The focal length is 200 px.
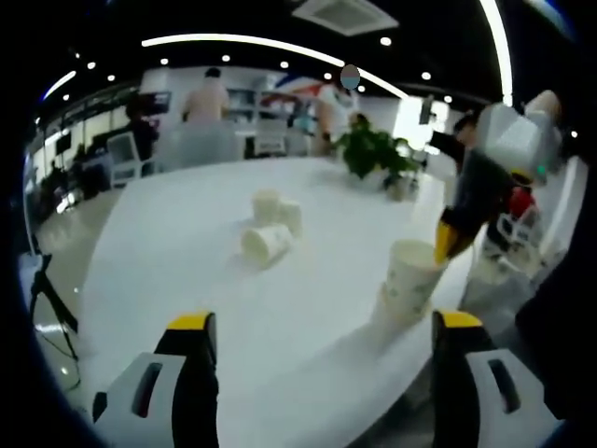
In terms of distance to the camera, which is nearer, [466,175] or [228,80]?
[466,175]

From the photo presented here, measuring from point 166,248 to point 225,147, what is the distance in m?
0.845

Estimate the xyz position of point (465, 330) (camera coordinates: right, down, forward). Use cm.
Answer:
(6.7, 4.7, 6.5)

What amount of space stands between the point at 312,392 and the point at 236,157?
3.861 ft

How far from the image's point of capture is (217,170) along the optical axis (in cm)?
87.6

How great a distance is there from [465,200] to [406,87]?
19.471 ft

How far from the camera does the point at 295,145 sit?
251.8 centimetres

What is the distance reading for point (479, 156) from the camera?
13.5 centimetres

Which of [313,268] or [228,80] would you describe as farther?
[228,80]

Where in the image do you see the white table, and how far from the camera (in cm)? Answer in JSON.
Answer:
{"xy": [187, 242], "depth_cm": 38.2}

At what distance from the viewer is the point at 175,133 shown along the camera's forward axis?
768 millimetres

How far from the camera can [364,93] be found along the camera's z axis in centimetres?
549.0

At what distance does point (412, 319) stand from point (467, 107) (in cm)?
603.4

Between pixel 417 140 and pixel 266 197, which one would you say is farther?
pixel 417 140

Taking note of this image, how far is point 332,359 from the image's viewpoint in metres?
0.227

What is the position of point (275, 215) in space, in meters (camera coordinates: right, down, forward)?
(-0.101, -0.033, 0.442)

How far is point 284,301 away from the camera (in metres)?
0.306

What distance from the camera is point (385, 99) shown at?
505.0cm
